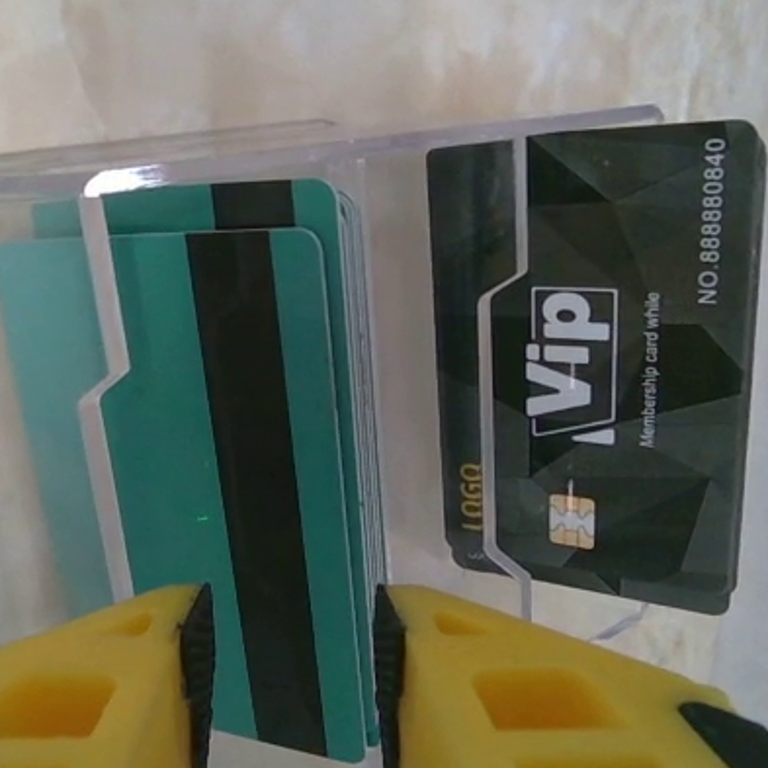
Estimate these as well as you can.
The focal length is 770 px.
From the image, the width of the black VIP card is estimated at 2.1 inches.
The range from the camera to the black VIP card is 5.4 inches.
